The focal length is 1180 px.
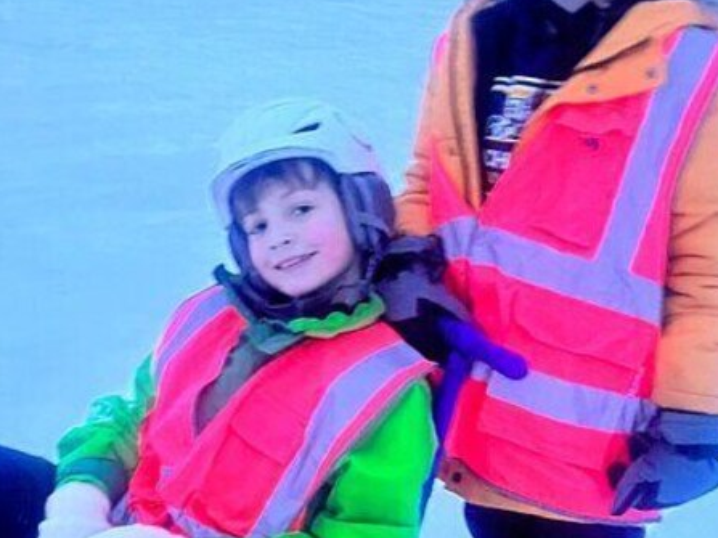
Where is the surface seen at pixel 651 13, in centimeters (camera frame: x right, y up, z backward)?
(39, 34, -158)

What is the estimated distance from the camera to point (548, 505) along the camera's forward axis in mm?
1725

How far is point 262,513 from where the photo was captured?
1.55m

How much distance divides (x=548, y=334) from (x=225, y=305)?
1.54 feet

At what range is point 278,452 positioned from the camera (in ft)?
5.11

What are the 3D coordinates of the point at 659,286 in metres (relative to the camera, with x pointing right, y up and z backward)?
(0.40, -0.02, -1.60)

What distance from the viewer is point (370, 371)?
1.55m

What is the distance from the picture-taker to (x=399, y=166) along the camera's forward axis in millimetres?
5089

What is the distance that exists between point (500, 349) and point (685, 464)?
29 centimetres

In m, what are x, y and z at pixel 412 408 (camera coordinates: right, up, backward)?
(0.07, -0.18, -1.56)

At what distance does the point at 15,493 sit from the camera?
5.72 feet

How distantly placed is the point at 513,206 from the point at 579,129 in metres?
0.14

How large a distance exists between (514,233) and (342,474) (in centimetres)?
41

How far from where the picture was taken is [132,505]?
1.72 meters

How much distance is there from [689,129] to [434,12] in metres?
8.66

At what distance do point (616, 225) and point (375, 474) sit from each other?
1.50ft

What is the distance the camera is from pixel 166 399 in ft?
5.63

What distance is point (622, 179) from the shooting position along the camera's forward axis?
1.58 metres
